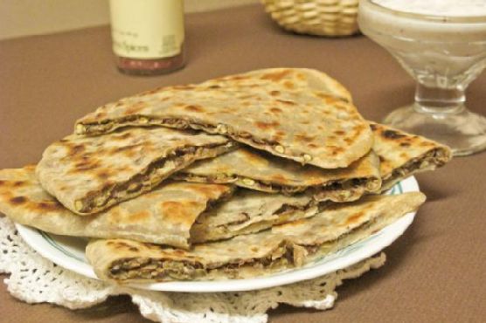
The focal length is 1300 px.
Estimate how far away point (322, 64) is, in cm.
106.3
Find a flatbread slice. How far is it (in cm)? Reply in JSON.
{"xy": [251, 247], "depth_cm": 66.7}
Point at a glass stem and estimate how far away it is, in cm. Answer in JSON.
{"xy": [439, 99], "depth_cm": 91.4}
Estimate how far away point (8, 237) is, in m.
0.729
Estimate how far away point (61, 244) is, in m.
0.688
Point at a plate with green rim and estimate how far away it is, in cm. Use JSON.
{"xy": [320, 267], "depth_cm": 65.3}
